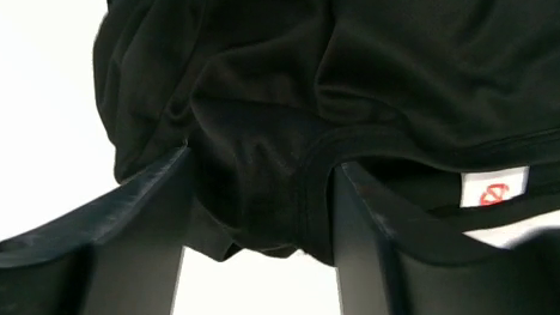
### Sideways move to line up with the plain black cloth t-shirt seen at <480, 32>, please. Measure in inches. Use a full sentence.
I need to move sideways to line up with the plain black cloth t-shirt seen at <480, 32>, and the move is 3.6 inches to the right.

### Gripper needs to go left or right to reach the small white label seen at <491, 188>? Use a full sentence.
To reach the small white label seen at <491, 188>, the hand has to go right.

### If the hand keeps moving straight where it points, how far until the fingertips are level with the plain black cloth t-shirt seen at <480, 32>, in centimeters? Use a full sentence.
Only counting the approach direction, the plain black cloth t-shirt seen at <480, 32> is forward of the fingertip plane by 6.9 centimeters.

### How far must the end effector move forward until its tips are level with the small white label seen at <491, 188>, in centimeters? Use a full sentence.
Ignoring sideways offset, the small white label seen at <491, 188> is ahead of the fingertips along the gripper's axis by 2.4 centimeters.

